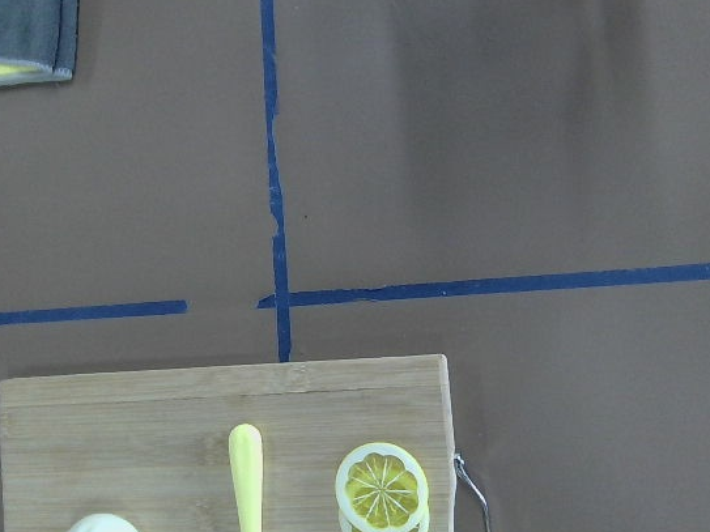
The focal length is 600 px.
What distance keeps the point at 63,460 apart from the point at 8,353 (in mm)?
96

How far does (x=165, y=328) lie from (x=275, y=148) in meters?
0.153

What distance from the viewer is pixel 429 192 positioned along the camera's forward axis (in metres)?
0.405

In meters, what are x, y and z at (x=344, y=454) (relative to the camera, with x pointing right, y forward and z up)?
(-0.007, 0.395, -0.122)

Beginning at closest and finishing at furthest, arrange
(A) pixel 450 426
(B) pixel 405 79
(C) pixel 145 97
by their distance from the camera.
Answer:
(A) pixel 450 426 < (B) pixel 405 79 < (C) pixel 145 97

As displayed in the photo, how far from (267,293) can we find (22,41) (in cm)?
26.9

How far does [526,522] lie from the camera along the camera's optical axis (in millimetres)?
387

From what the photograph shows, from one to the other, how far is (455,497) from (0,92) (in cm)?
45.5

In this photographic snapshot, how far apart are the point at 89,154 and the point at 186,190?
8.5cm

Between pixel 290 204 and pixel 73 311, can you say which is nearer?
pixel 290 204

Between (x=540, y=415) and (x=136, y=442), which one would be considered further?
(x=136, y=442)

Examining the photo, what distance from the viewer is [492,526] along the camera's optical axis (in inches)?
15.38

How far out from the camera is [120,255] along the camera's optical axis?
17.76 inches

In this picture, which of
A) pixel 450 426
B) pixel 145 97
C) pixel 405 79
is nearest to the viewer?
pixel 450 426

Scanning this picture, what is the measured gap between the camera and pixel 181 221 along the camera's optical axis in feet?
1.450

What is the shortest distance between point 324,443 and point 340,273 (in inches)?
4.45

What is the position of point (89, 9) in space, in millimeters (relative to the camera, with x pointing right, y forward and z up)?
(-203, 462, 196)

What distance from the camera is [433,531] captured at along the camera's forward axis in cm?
38.1

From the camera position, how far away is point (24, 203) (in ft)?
1.538

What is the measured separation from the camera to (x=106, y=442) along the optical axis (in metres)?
0.432

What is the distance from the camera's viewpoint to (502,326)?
393 millimetres

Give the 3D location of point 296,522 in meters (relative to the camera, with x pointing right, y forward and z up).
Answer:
(-0.039, 0.401, -0.168)

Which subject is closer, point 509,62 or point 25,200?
point 509,62
